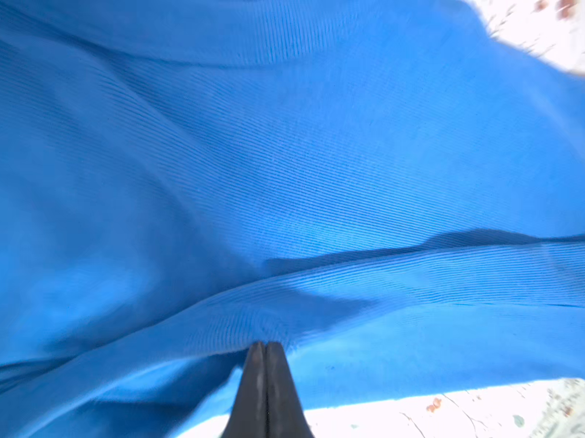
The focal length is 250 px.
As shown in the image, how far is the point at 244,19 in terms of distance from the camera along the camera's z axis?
105 mm

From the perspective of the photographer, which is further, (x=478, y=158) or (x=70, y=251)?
(x=478, y=158)

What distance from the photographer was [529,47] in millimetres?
166

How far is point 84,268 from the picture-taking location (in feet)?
0.34

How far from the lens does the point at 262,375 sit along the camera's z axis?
7.3 cm

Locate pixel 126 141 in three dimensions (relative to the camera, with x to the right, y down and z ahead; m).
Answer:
(-0.072, -0.031, 0.099)

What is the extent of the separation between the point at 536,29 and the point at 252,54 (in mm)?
181

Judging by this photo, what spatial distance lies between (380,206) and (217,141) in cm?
8.6

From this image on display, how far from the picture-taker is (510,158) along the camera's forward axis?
0.498 ft

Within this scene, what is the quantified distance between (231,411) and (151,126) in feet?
0.34

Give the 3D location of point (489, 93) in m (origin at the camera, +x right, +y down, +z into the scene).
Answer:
(0.106, -0.064, 0.144)

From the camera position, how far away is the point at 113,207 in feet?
0.34

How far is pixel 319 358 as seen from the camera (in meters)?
0.16

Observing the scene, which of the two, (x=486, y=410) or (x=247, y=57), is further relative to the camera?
(x=486, y=410)

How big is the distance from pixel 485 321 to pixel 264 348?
0.524 ft

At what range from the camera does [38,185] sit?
93 millimetres

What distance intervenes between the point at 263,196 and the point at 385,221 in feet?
0.21

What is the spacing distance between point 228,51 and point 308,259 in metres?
0.10

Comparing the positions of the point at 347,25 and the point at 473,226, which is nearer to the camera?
the point at 347,25

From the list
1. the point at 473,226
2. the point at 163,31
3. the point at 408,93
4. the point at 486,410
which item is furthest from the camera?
the point at 486,410

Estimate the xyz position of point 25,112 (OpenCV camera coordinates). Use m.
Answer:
(-0.107, -0.040, 0.088)

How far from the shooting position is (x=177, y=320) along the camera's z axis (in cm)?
11.3

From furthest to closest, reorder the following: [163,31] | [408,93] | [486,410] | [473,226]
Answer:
[486,410], [473,226], [408,93], [163,31]
